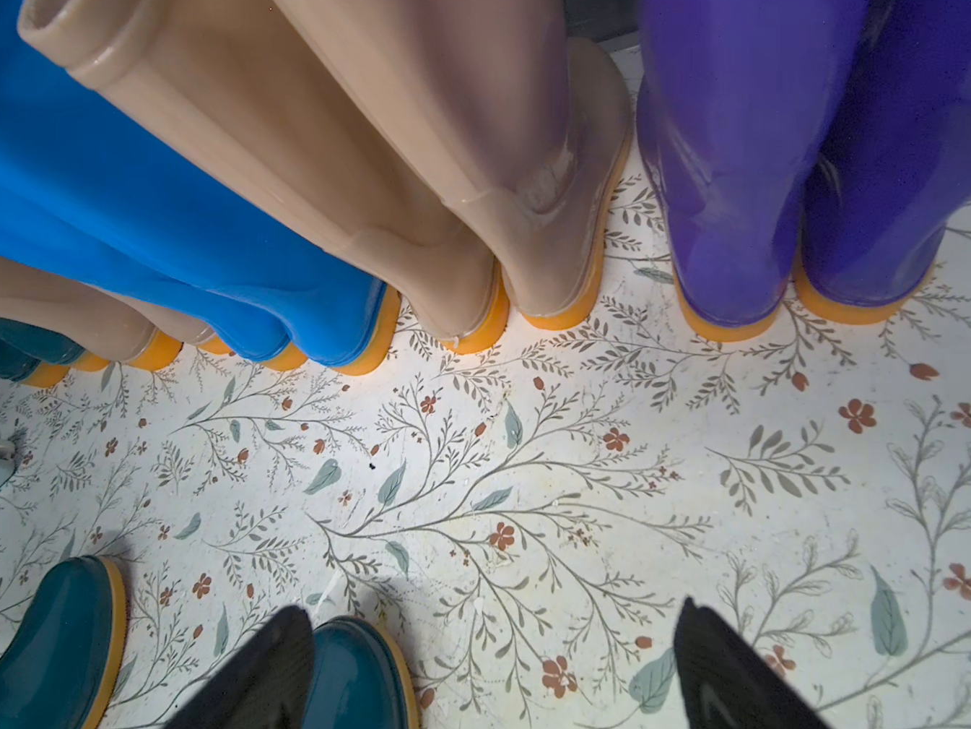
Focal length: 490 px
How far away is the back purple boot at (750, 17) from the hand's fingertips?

14.5 cm

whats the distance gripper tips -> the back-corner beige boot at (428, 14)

16.5 cm

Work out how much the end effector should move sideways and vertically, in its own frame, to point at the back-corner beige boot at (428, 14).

left by 2.4 cm, then up by 11.0 cm

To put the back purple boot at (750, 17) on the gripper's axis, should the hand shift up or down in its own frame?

up

